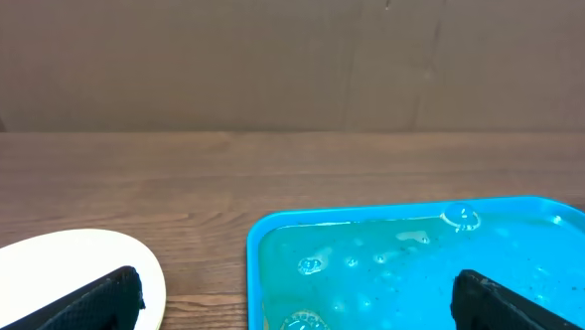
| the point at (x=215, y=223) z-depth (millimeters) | 379 |
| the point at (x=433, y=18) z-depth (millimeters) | 536 |
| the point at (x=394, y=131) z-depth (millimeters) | 640 |
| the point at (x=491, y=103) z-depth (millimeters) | 629 |
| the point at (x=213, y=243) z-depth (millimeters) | 348 |
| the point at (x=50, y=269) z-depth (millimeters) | 293 |
